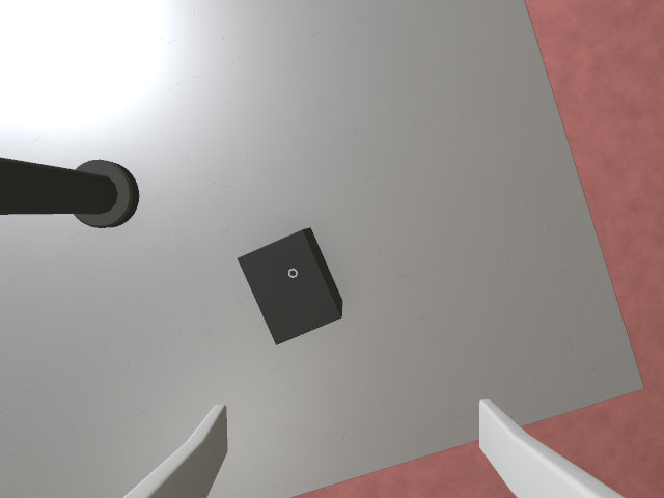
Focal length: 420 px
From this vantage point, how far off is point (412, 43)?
21 inches.
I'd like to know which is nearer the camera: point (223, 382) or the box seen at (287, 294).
The box seen at (287, 294).
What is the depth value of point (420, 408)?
23 inches.
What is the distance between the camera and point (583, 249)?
22 inches.
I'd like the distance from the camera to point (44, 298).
23 inches.
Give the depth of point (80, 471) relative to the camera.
24 inches.
